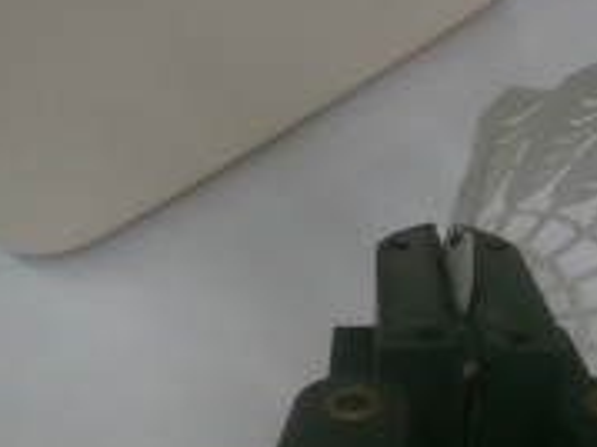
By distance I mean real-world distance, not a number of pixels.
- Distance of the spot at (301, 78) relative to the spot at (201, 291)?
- about 7.8 centimetres
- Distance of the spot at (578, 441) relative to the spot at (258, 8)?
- about 16.8 centimetres
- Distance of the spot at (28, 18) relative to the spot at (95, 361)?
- about 10.9 centimetres
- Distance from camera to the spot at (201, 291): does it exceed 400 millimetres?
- no
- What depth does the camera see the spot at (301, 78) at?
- about 24.6 centimetres
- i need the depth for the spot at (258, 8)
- about 20.7 centimetres
